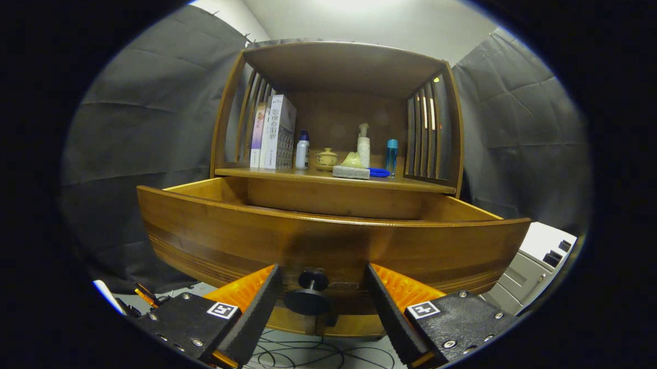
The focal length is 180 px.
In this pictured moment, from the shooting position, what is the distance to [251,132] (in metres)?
0.490

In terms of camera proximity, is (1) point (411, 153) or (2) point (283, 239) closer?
(2) point (283, 239)

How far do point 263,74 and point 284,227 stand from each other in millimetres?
593

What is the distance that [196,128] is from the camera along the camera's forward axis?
74.2 centimetres

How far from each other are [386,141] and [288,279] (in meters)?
0.643

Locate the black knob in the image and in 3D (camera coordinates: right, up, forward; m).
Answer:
(307, 297), at (-0.014, -0.092, 0.105)

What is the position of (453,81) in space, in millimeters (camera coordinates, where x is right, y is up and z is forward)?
(301, 286, 282)

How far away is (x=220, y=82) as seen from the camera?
0.838 meters

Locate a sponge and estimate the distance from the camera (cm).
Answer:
[351,172], 33.8 cm

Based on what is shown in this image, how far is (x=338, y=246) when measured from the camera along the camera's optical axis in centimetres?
13.5

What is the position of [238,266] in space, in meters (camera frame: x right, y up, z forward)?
(-0.088, -0.092, 0.146)

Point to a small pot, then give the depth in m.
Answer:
(327, 158), 0.554 m

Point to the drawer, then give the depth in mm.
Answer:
[278,232], 137 mm

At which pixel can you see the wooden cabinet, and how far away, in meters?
[341,83], 0.554 meters

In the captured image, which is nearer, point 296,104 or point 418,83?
point 418,83

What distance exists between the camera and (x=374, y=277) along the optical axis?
11.4cm

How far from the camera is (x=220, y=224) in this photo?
0.141m

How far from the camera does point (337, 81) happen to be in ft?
1.768

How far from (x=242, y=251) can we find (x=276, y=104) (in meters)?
0.461

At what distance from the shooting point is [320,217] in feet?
0.442

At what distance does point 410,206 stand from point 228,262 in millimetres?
435

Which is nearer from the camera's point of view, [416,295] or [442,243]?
[416,295]
